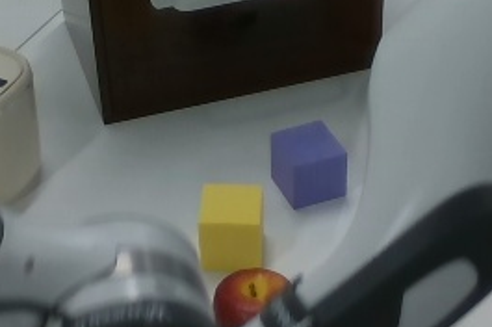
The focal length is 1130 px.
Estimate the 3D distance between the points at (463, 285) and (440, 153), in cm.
5.9
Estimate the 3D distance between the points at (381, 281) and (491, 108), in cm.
9.0
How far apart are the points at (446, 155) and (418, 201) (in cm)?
2.4
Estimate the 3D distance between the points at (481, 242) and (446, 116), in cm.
5.7
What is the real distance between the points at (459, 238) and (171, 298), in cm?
15.1
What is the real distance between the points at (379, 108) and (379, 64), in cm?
2.6
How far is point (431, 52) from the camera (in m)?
0.52
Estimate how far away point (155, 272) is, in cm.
57.9
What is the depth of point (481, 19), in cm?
51.2
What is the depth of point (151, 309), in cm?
55.6
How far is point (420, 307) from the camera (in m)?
0.50
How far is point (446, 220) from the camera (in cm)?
48.6
